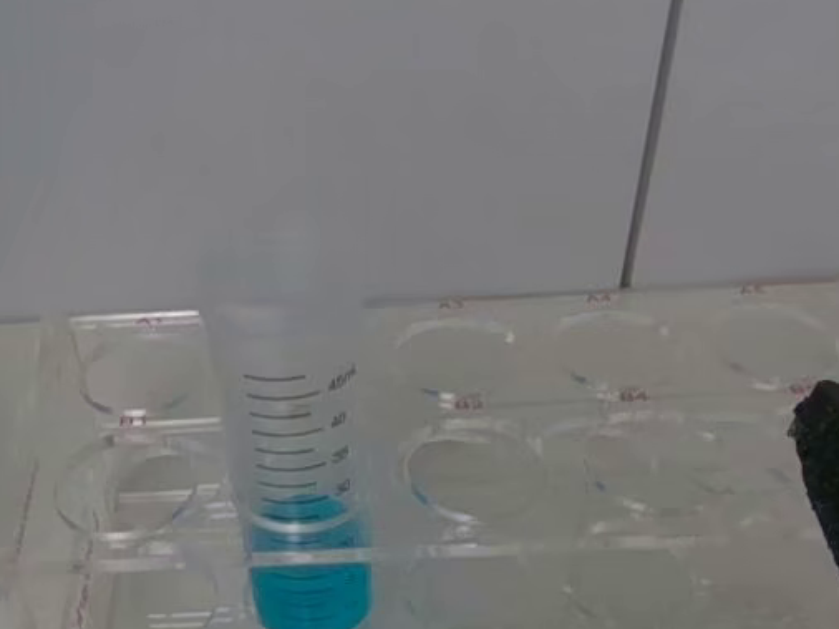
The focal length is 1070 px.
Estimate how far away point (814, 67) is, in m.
0.33
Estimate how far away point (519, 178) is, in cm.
35.0
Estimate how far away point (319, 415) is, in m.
0.20
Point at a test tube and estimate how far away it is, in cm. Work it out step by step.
Pixel: (272, 452)
Edges: (228, 448), (356, 427)
Size in the image = √((356 − 228)² + (448 − 427)²) = 130 px
True size ≈ 2.4 cm
Depth = focal length × true size / size in the image = 1070 × 2.4 / 130 = 19.8 cm
